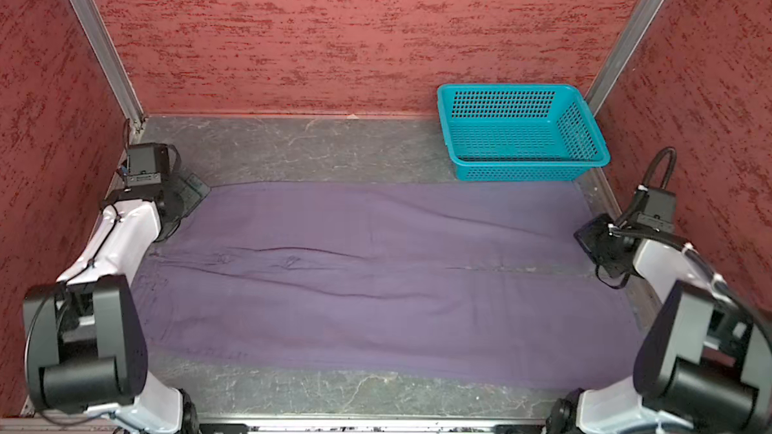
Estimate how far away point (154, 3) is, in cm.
101.7
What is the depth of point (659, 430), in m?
0.501
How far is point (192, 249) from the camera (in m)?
0.975
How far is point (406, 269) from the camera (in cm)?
96.3
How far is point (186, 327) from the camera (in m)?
0.880
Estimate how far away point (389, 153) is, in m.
1.175
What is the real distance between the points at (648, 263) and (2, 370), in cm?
101.4
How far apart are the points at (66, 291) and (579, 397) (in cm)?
68.7
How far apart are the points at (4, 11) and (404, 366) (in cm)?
91.9
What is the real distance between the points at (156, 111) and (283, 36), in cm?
44.2
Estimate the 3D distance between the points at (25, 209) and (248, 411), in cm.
53.4
